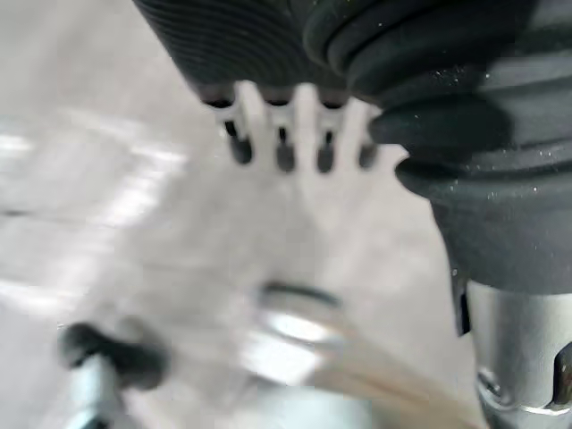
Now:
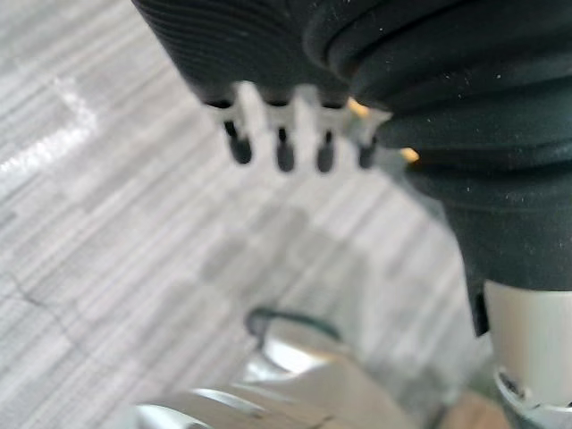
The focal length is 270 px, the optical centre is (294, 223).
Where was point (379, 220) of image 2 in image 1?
hidden
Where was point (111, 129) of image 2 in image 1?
[210, 180]
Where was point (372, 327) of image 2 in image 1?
hidden
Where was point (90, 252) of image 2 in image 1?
[232, 303]
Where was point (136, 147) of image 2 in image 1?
[239, 194]
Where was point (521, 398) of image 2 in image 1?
on the gripper
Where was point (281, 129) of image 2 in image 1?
on the gripper
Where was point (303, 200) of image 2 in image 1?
[410, 207]
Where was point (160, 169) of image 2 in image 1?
[267, 210]
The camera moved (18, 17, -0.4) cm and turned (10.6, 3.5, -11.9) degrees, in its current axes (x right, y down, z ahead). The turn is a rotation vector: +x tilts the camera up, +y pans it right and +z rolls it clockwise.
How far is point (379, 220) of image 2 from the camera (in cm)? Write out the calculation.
Same point in image 1: hidden, so can't triangulate
Depth by eye ≈ 60.2 cm
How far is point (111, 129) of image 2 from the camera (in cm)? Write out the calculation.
Same point in image 1: (210, 180)
Lens distortion: small
Without the rotation = (210, 180) rotated by (-10.6, -3.5, 11.9) degrees = (199, 212)
Disparity in x = 199 - 111 = 88 px
Pixels from centre = 199 - 294 = -95 px
Depth = (focal length · move right - pixels from centre · move ahead) / disparity = (270 · 18 - (-95) · (-0.4)) / 88 = (4860 - 38) / 88 = 4822 / 88 = 54.8 cm
